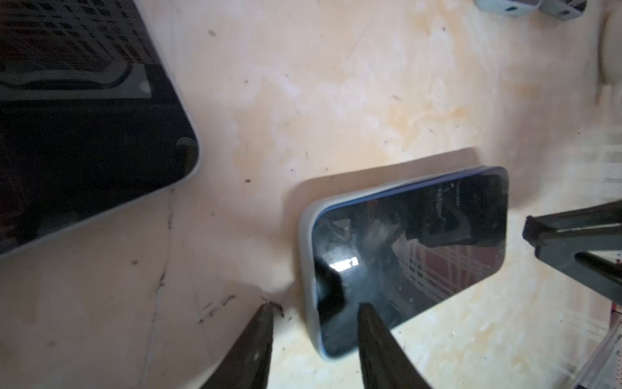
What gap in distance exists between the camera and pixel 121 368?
7.6 centimetres

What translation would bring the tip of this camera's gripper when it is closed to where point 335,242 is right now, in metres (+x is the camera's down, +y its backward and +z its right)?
(-0.030, -0.002, 0.009)

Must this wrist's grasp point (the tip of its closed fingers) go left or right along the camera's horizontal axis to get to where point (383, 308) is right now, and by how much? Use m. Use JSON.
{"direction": "right", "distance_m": 0.035}

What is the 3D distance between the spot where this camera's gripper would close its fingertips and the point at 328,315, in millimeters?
8

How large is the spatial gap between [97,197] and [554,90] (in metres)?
0.34

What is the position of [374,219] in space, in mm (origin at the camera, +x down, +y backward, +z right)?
(12, -103, 28)

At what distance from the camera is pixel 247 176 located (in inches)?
3.54

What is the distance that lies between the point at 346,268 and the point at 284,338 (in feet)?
0.14

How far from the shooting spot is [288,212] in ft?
0.33

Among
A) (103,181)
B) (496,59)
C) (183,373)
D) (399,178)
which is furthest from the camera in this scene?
(496,59)

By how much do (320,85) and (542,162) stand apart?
24.5 centimetres

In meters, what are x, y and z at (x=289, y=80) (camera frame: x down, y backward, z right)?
(-0.045, -0.094, -0.012)

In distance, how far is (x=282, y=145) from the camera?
0.10 metres

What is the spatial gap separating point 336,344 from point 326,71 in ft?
0.39

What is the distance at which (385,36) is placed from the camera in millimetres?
115

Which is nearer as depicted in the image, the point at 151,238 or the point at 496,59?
the point at 151,238

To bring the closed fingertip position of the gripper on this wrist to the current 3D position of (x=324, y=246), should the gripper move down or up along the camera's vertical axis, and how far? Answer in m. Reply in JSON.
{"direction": "up", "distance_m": 0.029}

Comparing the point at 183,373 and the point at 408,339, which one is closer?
the point at 183,373

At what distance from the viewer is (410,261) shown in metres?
0.12

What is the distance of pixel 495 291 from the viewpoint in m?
0.19

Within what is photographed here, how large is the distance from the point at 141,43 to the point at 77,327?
0.09m

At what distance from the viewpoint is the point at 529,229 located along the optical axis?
0.15 meters

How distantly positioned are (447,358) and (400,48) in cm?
20.5

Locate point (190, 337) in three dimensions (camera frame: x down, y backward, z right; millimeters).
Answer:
(53, -85, -49)

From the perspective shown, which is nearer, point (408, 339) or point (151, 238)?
point (151, 238)

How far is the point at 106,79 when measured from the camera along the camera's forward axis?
61mm

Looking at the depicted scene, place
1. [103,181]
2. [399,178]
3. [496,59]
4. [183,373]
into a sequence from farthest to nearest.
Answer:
[496,59], [399,178], [183,373], [103,181]
